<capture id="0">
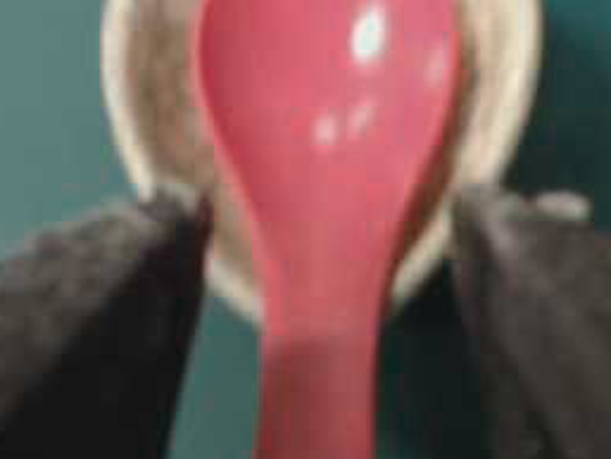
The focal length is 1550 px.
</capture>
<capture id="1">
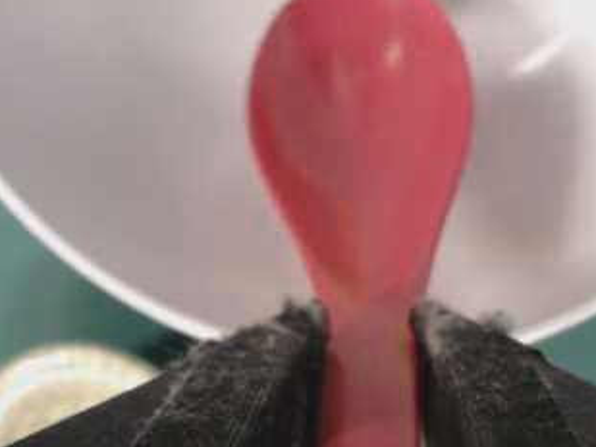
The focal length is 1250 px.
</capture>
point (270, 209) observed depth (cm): 22.0
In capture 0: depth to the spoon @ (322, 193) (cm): 20.5
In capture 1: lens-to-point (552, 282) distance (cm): 18.7
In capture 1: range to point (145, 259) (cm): 20.5
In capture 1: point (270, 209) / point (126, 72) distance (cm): 3.5
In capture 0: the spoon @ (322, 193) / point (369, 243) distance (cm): 1.4
